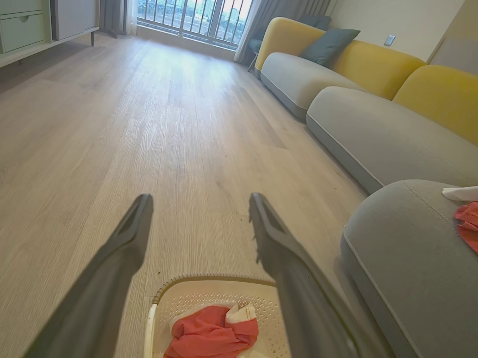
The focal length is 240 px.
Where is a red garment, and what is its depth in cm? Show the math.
Location: (206, 338)
Edge pixels: (172, 331), (258, 331)
Apparent size = 258 - 172 = 86 px
Physical size ≈ 17.0 cm
Distance from the camera = focal length · physical size / apparent size = 240 · 17.0 / 86 = 47.4 cm
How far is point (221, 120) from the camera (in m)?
1.601
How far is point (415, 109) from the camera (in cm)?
161.8
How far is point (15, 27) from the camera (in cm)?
109.0
